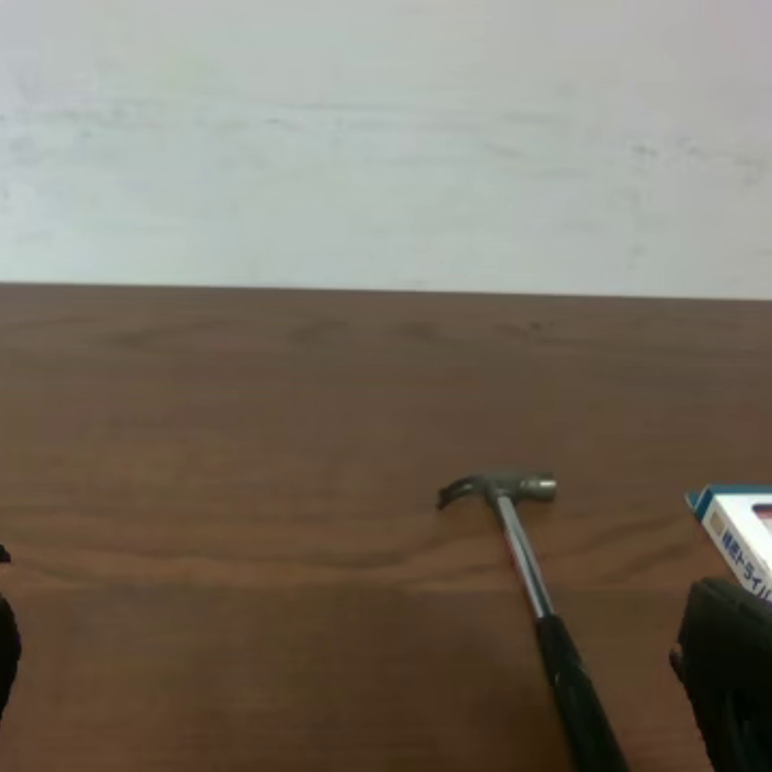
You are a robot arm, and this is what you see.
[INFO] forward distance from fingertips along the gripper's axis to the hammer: 24.7 cm
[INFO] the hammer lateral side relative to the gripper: right
